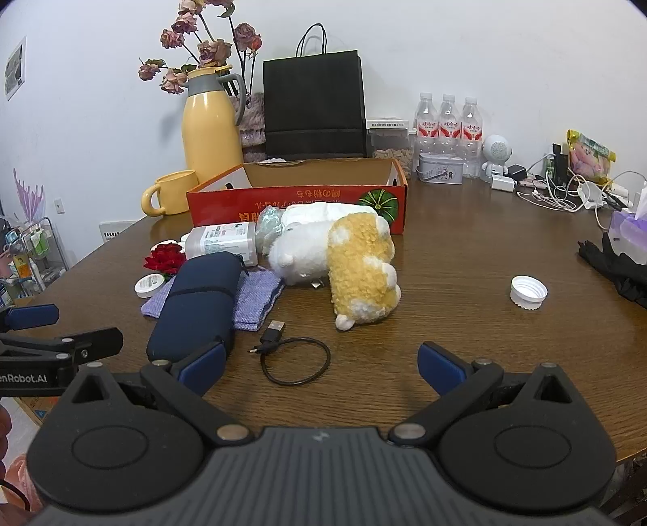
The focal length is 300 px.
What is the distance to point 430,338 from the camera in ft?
0.757

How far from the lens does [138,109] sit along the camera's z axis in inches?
32.94

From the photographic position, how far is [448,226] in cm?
42.8

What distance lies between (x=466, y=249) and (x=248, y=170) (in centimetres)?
46.7

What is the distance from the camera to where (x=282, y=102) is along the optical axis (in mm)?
671

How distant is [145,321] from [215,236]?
4.92 inches

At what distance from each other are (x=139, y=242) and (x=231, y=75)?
40.9 centimetres

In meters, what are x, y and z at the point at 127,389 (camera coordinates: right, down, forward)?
(-0.060, 0.036, 0.073)

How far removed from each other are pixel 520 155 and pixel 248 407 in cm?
89.9

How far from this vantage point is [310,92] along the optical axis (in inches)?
25.33

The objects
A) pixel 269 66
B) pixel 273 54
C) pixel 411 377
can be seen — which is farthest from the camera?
pixel 273 54

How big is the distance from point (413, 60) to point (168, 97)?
78.3 centimetres

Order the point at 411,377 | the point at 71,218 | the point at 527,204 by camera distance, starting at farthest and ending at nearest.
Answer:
the point at 71,218 → the point at 527,204 → the point at 411,377

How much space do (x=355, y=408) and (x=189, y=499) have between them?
16.2 centimetres

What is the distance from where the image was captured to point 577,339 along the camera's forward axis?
7.87 inches

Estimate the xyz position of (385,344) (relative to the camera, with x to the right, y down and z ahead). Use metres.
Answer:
(0.049, 0.058, 0.230)

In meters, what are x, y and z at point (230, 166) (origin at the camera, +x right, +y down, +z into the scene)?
(-0.210, -0.237, 0.636)

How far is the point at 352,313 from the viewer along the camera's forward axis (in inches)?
9.27

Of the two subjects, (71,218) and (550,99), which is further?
(71,218)

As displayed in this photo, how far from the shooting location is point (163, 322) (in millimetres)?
228

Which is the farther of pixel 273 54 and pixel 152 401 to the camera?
pixel 273 54

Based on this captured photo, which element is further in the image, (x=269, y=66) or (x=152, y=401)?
(x=269, y=66)

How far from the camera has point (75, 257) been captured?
1.309m
